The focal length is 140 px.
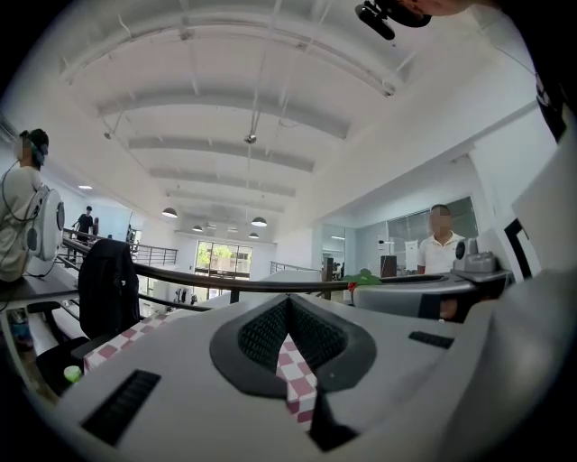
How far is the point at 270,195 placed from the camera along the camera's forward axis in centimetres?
507.4

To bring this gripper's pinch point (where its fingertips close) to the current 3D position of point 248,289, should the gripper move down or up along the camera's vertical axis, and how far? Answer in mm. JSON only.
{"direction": "down", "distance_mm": 356}

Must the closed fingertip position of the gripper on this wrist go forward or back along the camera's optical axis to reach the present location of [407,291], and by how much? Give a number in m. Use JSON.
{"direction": "back", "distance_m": 0.034}

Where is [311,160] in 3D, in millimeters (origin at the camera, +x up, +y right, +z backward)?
(1881, 639, -3417)

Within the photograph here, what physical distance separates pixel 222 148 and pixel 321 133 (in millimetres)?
2469

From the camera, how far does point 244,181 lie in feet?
14.925

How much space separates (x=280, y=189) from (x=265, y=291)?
173.87 inches

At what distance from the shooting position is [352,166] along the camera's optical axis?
2205 millimetres

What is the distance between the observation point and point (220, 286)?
0.823 m

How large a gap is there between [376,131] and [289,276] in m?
2.928

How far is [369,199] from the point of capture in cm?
212.3

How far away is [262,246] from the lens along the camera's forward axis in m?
6.591

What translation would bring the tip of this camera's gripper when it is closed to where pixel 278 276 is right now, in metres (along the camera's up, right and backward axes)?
(-0.790, -0.182, -2.252)

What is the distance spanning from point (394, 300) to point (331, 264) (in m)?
2.745

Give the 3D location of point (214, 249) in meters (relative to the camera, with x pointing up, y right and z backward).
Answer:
(-0.956, -3.540, -6.040)

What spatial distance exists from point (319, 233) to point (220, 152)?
351.9 centimetres

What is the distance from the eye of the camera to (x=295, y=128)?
8.007 ft

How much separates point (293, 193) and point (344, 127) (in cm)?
302.2

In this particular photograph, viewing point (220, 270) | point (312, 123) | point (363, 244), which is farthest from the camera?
point (220, 270)

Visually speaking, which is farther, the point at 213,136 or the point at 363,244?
the point at 363,244

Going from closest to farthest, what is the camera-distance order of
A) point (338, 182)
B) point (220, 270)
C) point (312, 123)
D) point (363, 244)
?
point (312, 123), point (338, 182), point (363, 244), point (220, 270)

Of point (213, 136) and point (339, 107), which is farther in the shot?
point (213, 136)

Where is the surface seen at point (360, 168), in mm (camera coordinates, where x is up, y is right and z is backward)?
(1037, 1220, -2026)

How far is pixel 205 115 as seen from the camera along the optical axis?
6.801 feet

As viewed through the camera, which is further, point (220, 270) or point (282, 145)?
point (220, 270)

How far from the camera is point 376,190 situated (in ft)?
5.836

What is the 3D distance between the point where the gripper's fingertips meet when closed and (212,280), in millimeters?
923
